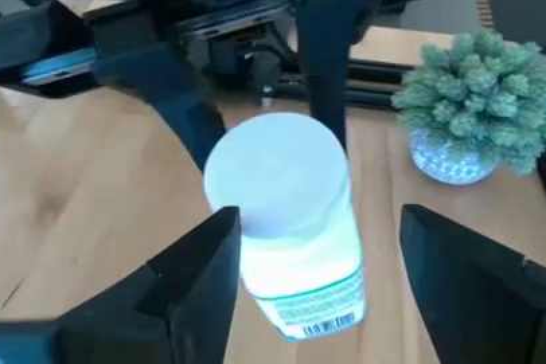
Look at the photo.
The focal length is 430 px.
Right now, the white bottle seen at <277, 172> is 2.0 cm from the gripper tips.
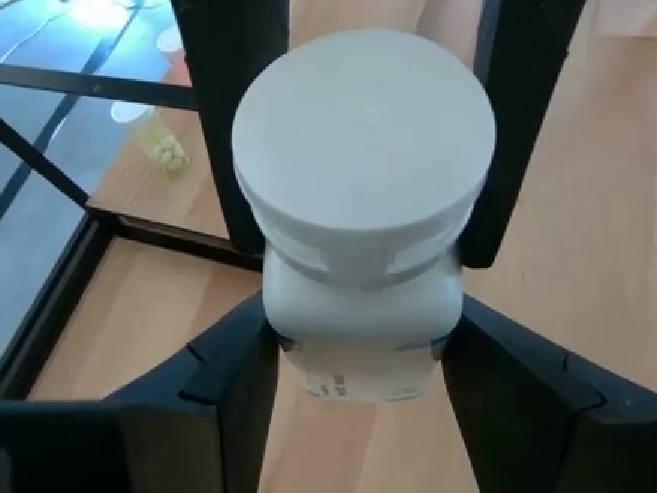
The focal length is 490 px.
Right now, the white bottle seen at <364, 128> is 5.5 cm from the gripper tips.
